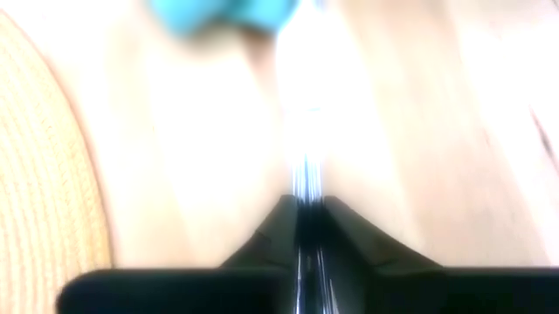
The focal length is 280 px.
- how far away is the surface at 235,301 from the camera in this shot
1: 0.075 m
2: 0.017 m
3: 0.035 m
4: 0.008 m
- 3
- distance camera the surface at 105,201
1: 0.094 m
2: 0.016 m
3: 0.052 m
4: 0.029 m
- 1
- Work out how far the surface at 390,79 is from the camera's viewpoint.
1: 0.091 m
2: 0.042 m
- 1
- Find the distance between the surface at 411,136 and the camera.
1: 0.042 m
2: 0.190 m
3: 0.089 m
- 3
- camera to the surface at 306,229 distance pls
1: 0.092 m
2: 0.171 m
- 1
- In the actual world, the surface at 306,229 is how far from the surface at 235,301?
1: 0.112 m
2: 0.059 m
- 2
